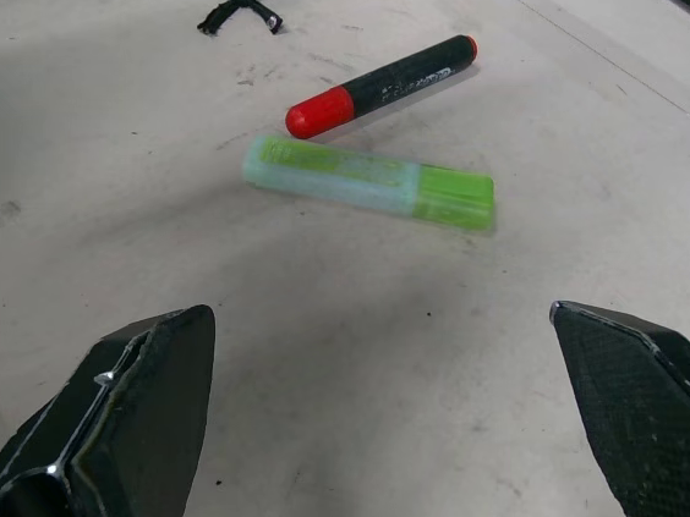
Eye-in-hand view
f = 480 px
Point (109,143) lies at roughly 220 millimetres from the camera.
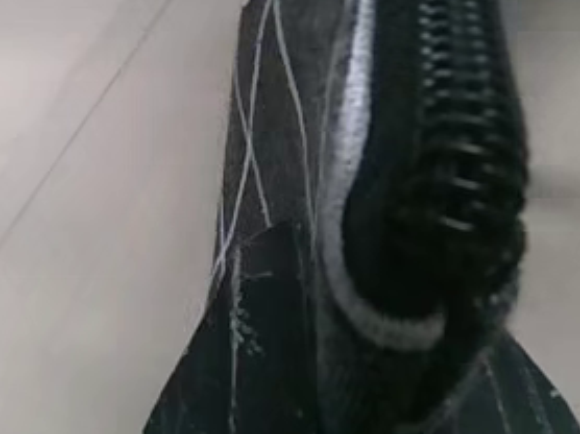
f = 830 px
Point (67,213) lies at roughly 226 millimetres from the camera.
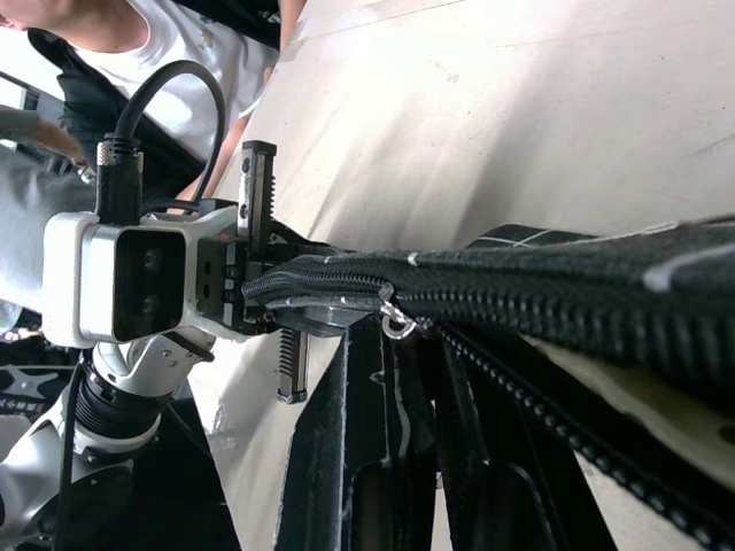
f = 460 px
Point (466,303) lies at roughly 68 millimetres from the camera.
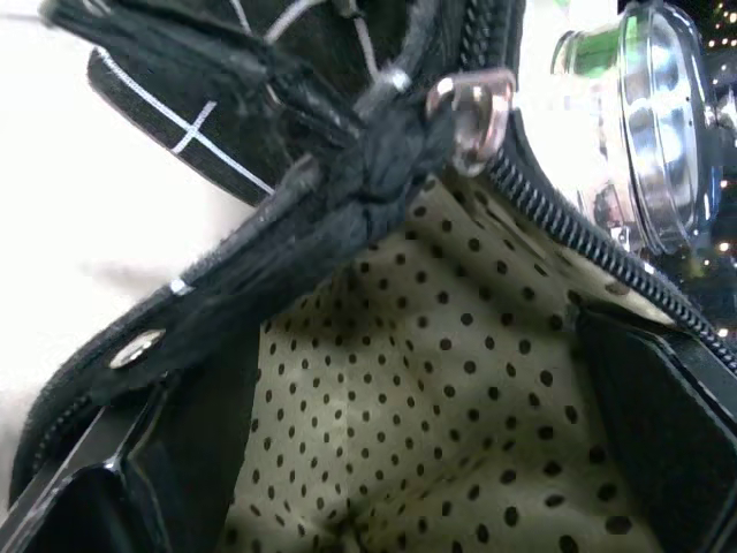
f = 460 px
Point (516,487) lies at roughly 87 millimetres from the camera.
